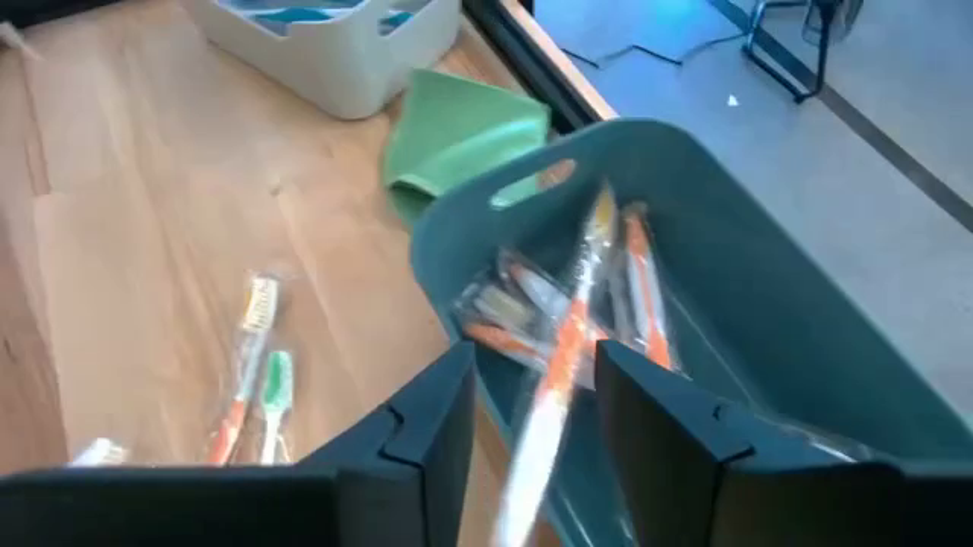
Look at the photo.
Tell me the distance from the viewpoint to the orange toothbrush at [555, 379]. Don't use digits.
Eight inches.
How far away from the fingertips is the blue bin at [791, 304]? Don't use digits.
Six inches.
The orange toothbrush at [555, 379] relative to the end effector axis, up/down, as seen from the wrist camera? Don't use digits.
Two inches down.
